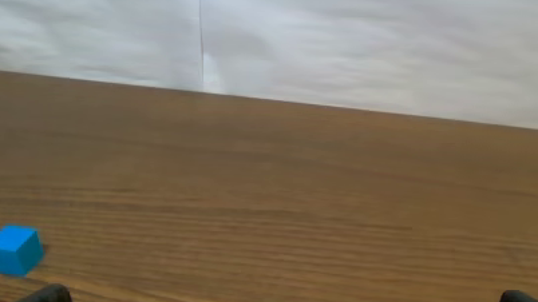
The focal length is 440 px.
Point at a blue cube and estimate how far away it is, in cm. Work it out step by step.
Location: (14, 250)
Endpoints: (11, 275), (16, 225)
Size in the image = sqrt((16 - 11)^2 + (275 - 225)^2) = 50 px
Physical size ≈ 3.7 cm
Distance = focal length * physical size / size in the image = 440 * 3.7 / 50 = 32.6 cm
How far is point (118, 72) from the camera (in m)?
0.671
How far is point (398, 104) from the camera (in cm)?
61.7
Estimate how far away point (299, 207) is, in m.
0.427
